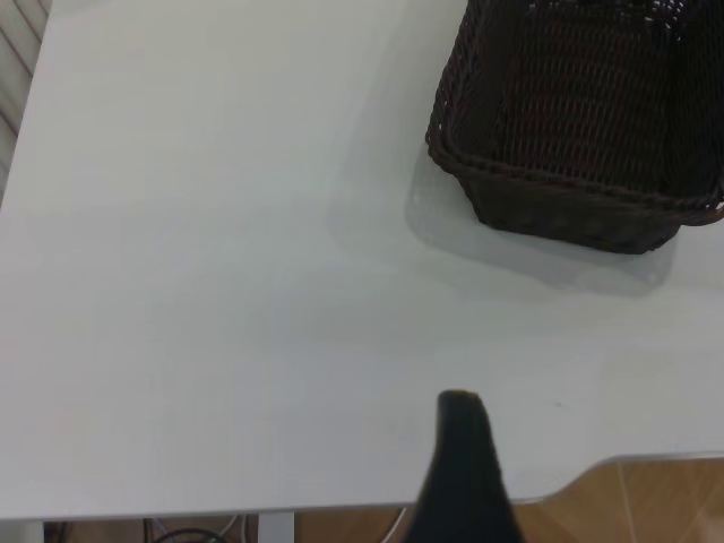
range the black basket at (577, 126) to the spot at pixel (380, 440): 30.6 centimeters
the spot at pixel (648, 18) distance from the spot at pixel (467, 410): 61.5 centimeters
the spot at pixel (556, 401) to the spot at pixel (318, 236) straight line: 21.6 centimeters
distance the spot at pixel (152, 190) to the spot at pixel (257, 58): 16.1 centimeters
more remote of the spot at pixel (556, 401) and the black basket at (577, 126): the black basket at (577, 126)
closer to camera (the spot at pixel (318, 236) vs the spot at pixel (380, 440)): the spot at pixel (380, 440)
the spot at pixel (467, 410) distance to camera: 11.8 centimeters
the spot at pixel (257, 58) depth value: 62.9 centimeters
